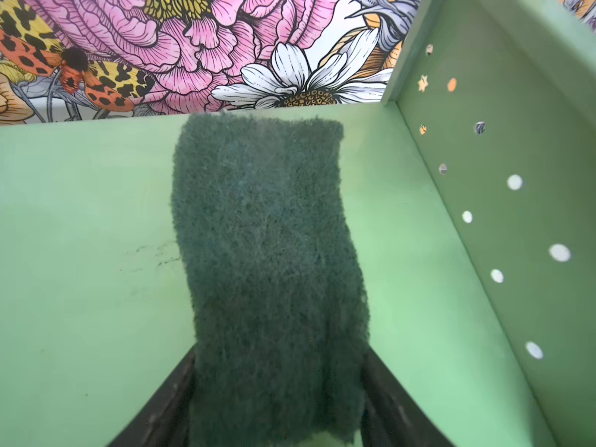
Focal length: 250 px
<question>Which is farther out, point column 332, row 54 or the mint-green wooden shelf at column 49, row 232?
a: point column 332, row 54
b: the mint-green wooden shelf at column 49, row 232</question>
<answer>a</answer>
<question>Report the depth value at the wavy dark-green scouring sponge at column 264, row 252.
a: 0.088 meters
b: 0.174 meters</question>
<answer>a</answer>
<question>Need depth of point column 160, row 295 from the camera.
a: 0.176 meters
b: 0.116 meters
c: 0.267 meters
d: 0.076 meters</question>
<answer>b</answer>
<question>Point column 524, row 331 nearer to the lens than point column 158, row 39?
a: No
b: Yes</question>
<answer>b</answer>
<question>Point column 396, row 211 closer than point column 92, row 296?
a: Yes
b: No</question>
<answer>b</answer>
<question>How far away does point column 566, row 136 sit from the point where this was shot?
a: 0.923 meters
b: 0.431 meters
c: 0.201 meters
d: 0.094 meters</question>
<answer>d</answer>
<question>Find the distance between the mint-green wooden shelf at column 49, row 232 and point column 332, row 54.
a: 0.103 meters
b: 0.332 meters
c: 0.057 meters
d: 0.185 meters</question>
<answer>b</answer>
